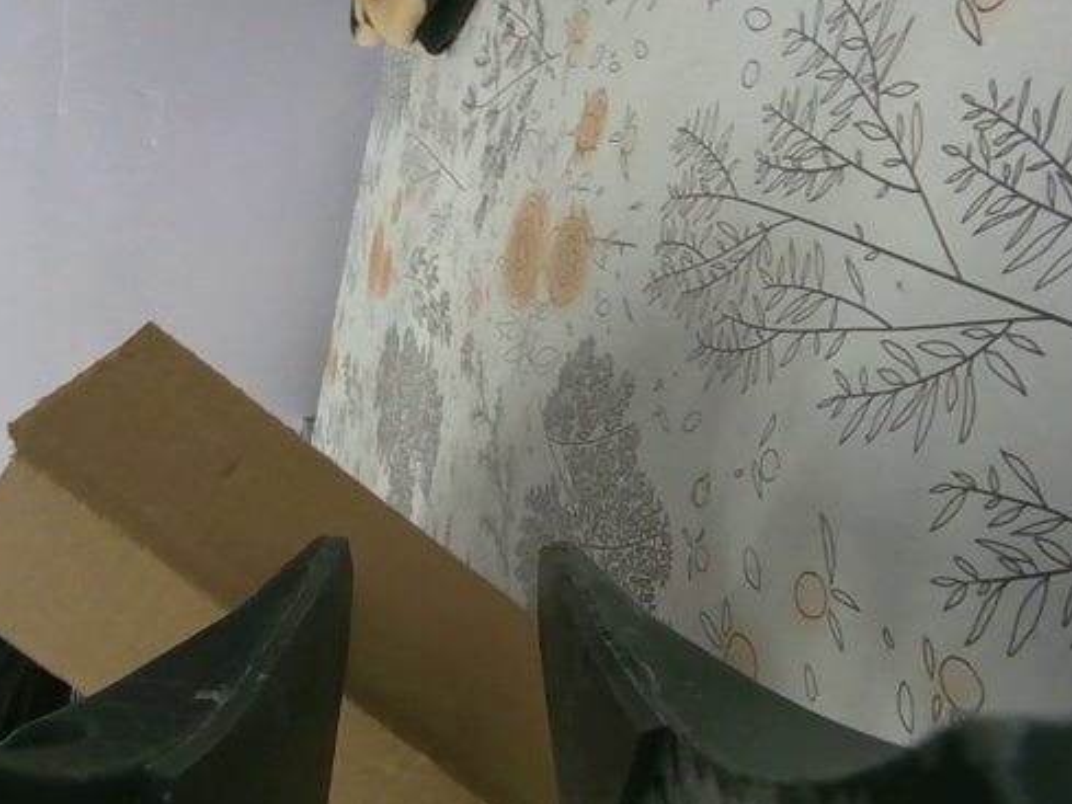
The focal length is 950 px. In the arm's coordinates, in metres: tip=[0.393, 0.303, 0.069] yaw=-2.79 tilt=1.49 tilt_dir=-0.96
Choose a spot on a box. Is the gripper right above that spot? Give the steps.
Box: pixel (163, 496)
Spot straight below the gripper: (787, 589)
Offset right in the picture: about -0.012 m
Offset up in the picture: about 0.010 m
Picture right, in the arm's axes = (cos(yaw), sin(yaw)) = (cos(-2.79), sin(-2.79)) = (-0.939, -0.344)
Picture up, in the arm's axes = (-sin(yaw), cos(yaw)) = (0.344, -0.939)
Move = offset right * picture right + offset up * picture up = -0.012 * (-0.939, -0.344) + 0.010 * (0.344, -0.939) = (0.015, -0.005) m
New position = tip + move = (0.393, 0.303) + (0.015, -0.005) = (0.408, 0.298) m
Distance to move = sqrt(0.015^2 + (-0.005)^2) = 0.016 m
Lined up (within 0.02 m)? 0.016 < 0.02, so yes
